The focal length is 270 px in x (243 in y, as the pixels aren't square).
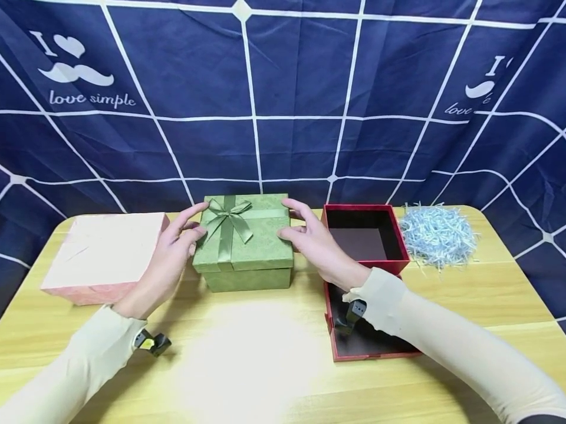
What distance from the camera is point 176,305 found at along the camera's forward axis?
52.2cm

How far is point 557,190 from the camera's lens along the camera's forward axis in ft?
1.506

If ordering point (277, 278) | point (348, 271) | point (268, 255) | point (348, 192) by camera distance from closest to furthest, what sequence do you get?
point (348, 271) < point (268, 255) < point (277, 278) < point (348, 192)

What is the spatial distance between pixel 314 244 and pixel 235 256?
125 millimetres

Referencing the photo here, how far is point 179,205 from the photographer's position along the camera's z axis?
0.641m

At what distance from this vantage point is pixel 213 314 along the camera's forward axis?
0.513 m

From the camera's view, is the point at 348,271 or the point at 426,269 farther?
the point at 426,269

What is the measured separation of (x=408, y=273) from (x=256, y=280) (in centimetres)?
32.3

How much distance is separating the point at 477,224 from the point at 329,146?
454 mm

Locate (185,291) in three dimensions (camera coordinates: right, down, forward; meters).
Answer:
(-0.183, 0.167, 0.539)

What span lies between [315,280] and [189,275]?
24.9 centimetres

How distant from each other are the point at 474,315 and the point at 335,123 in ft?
1.588

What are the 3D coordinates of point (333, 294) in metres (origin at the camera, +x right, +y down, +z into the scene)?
(0.092, 0.166, 0.489)

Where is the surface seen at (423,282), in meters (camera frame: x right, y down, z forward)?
(0.294, 0.163, 0.549)

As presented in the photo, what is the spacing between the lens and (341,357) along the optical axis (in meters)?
0.435

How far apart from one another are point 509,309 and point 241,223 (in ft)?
1.821

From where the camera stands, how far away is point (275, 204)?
1.630 ft

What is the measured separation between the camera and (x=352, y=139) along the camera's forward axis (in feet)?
1.666

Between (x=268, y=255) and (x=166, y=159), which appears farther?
(x=166, y=159)

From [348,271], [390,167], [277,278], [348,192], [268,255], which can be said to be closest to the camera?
[348,271]

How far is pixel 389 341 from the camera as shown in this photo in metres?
0.465

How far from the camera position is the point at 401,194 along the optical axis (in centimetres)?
62.9
